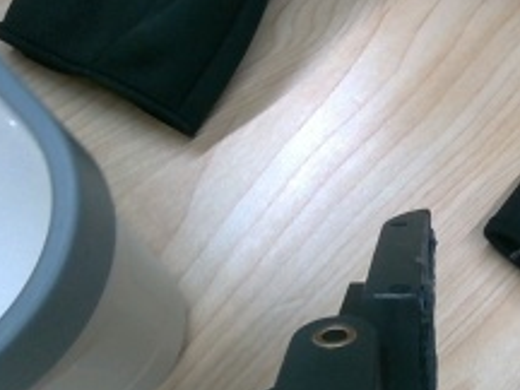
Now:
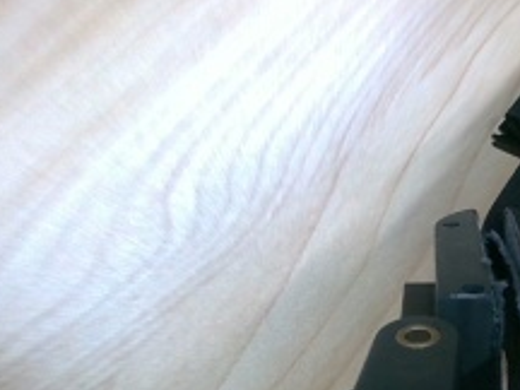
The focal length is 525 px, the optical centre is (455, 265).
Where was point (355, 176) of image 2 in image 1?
[393, 21]
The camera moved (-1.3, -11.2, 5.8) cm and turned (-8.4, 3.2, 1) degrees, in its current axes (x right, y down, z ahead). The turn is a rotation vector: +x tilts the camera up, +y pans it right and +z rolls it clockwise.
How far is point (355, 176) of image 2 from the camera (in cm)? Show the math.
Same point in image 1: (393, 21)
Lens distortion: small
Without the rotation = (393, 21) rotated by (8.4, -3.2, -1) degrees = (351, -81)
Disparity in y = -81 − 176 = -257 px
Pixels from centre = -81 − 265 = -346 px
Depth = (focal length × move down − pixels from centre × move ahead) / disparity = (525 × (-11.2) − (-346) × 5.8) / (-257) = (-5880 − (-2006.8)) / (-257) = -3873.2 / (-257) = 15.1 cm
